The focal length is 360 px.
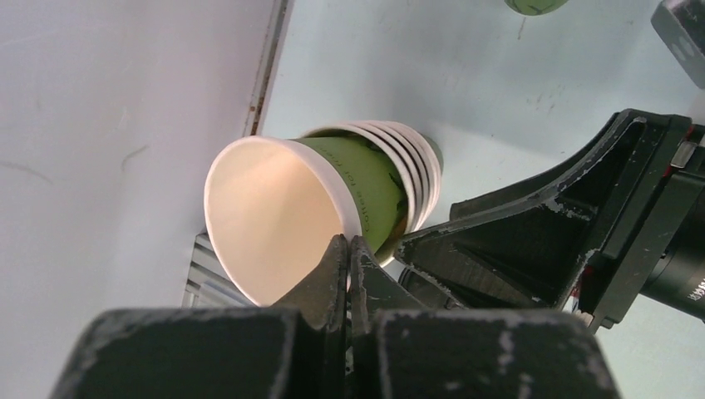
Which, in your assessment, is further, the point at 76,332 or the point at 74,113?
the point at 76,332

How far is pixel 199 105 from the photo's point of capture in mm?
418

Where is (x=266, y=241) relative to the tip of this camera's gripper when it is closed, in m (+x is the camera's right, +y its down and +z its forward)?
(-0.045, 0.004, 0.042)

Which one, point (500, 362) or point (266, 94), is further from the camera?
point (266, 94)

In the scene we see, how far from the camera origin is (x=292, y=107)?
426 millimetres

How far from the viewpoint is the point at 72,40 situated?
27.6cm

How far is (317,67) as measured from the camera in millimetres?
408

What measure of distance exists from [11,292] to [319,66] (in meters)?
0.360

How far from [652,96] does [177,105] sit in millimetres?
460

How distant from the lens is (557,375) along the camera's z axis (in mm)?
30

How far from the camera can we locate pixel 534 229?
15.1 centimetres

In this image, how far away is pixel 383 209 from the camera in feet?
0.571

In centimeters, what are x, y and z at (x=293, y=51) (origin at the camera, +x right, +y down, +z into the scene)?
(-7.1, -17.4, 41.5)

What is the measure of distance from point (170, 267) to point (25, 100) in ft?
0.888

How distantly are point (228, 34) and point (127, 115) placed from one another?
15.2cm

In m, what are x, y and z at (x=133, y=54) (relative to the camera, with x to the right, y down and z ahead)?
(-0.202, -0.134, 0.323)

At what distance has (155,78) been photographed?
0.353 m

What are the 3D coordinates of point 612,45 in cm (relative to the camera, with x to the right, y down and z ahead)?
(22.7, -13.7, 31.2)

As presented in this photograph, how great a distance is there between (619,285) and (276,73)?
0.395 meters

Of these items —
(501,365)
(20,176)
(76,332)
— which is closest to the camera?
(501,365)

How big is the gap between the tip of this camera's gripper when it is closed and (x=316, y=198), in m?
0.059

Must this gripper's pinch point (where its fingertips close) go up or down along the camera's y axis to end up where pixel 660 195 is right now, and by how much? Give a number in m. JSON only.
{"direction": "up", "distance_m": 0.020}

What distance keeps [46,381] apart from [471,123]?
513 mm

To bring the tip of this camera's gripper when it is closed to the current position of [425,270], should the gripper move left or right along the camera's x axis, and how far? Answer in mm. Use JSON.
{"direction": "right", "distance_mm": 38}

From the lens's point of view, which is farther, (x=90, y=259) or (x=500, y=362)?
(x=90, y=259)

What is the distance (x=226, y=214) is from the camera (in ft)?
0.586

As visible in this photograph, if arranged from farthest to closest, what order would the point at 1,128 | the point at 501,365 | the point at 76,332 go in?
the point at 76,332 → the point at 1,128 → the point at 501,365
